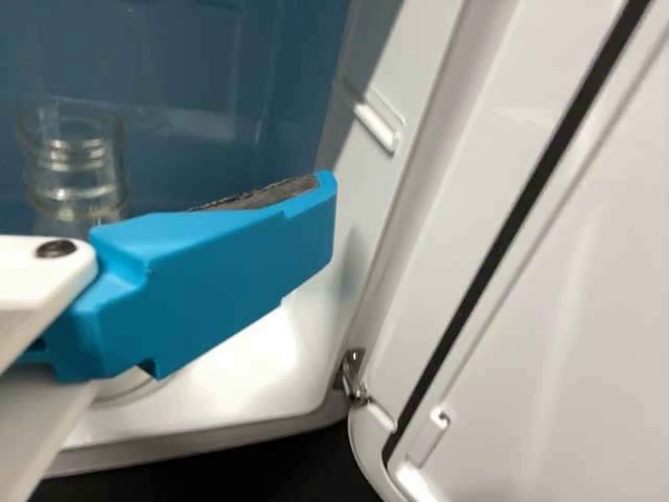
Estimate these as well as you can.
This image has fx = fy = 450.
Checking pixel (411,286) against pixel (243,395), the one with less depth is pixel (411,286).
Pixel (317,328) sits 26.1 cm from the camera.
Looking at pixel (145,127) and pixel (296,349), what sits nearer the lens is pixel (296,349).
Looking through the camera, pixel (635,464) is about 15.0 cm away.
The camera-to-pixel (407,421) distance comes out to 21.8 cm.
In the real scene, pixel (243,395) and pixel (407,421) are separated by 9.4 cm, point to point.
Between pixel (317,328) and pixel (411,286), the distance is 8.4 cm.
